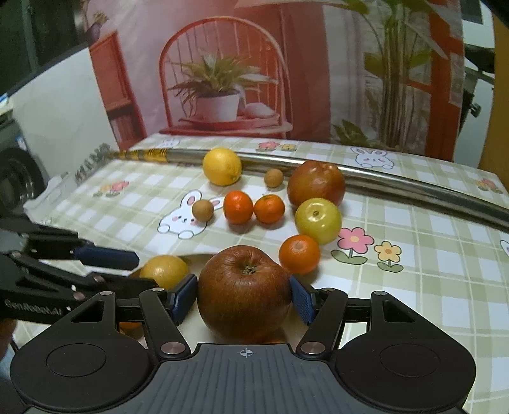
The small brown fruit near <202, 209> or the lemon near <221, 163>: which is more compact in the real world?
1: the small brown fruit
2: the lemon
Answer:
1
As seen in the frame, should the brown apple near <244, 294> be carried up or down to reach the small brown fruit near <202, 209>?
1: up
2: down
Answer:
1
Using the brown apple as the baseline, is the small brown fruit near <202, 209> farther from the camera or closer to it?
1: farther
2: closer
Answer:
1
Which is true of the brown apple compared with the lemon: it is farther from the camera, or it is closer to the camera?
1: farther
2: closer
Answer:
2
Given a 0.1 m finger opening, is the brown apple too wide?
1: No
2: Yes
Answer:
1
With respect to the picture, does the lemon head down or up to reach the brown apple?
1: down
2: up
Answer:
1
